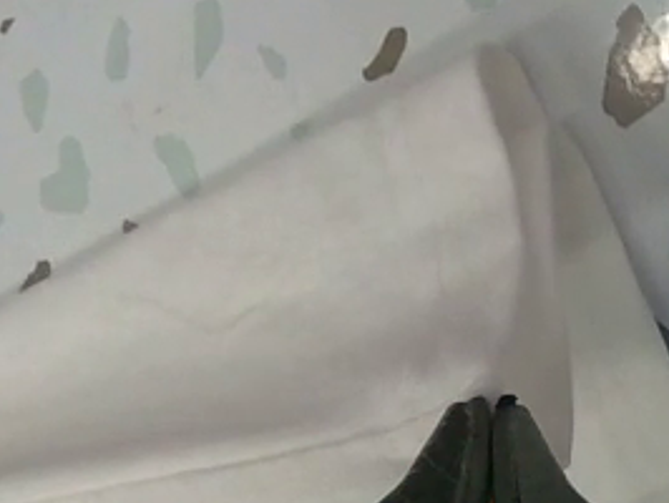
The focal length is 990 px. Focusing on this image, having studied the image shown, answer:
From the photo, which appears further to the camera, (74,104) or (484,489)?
(74,104)

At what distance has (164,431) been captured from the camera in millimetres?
265

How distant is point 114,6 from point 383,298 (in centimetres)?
9.5

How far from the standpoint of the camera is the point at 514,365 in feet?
0.690

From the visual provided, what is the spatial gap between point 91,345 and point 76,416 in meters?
0.022

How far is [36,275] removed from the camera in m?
0.282

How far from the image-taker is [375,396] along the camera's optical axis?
23.1 cm

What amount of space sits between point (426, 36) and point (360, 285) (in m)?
0.057

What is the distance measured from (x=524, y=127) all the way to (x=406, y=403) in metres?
0.070

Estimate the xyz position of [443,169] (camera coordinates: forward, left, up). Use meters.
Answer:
(0.212, -0.024, 0.017)

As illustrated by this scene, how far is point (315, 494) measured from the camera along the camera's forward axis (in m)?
0.244

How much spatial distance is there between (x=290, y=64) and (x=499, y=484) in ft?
0.458

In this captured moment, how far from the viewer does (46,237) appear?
0.276m

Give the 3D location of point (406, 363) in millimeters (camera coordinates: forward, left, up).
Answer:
(225, -17, -26)

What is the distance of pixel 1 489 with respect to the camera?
29.6 cm

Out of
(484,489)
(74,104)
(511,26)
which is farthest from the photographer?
(74,104)

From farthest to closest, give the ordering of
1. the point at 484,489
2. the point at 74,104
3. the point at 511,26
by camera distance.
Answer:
1. the point at 74,104
2. the point at 511,26
3. the point at 484,489

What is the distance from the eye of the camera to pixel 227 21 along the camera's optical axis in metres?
0.232

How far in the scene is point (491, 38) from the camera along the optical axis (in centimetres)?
20.2

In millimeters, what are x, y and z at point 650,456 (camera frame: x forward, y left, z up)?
(201, -67, -43)

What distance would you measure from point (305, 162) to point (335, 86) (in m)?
0.019
